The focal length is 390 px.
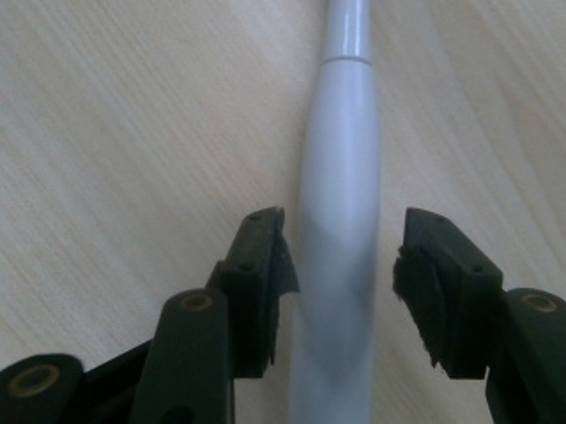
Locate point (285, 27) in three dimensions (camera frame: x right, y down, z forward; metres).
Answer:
(0.001, -0.063, 0.131)

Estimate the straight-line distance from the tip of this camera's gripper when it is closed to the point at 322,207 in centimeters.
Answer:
0.9

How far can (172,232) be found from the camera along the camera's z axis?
0.431 feet

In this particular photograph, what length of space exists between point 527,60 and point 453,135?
0.04 m

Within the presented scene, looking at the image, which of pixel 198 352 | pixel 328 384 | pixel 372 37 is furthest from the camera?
pixel 372 37

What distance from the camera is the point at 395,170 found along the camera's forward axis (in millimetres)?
133

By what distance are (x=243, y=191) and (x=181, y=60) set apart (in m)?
0.05

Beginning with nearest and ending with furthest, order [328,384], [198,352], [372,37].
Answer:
[198,352] → [328,384] → [372,37]

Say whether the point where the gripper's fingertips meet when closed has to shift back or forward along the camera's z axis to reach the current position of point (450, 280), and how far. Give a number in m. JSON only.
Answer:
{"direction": "back", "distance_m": 0.039}

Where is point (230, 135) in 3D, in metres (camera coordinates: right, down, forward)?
(-0.017, -0.026, 0.131)

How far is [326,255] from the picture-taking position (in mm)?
99

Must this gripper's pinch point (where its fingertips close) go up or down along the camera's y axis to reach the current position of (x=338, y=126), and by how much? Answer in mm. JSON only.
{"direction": "up", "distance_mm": 33}

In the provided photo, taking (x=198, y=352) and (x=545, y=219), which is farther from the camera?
(x=545, y=219)

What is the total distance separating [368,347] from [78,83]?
0.12 metres

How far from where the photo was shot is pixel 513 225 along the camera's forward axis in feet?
0.44

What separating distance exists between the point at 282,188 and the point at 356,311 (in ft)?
0.17

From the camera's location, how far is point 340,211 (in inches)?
4.52

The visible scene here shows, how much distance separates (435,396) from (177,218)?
11.2 centimetres

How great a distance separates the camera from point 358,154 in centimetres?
11.6

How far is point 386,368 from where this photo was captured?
135 mm

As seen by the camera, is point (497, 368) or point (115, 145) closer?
point (497, 368)

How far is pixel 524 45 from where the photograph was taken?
13.3 centimetres

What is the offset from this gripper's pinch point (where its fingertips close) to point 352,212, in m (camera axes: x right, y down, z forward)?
(0.005, -0.006, 0.002)

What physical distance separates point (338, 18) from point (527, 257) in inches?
4.26

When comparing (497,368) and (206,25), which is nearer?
(497,368)

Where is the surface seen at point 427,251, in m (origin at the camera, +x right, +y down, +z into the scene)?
(0.032, 0.009, 0.084)

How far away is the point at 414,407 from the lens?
0.445 ft
